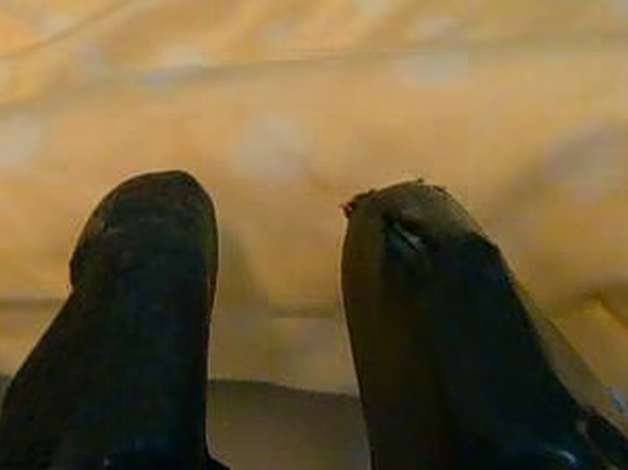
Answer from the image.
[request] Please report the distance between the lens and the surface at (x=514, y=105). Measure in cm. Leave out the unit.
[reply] 12.6
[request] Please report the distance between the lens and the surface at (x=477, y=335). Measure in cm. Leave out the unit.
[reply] 7.2
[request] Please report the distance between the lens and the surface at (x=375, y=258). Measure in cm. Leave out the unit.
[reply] 9.0
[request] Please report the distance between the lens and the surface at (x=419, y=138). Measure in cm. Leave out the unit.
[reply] 12.8
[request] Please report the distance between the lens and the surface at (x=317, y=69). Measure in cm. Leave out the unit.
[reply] 13.3
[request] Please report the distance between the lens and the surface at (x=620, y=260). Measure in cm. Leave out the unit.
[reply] 12.9
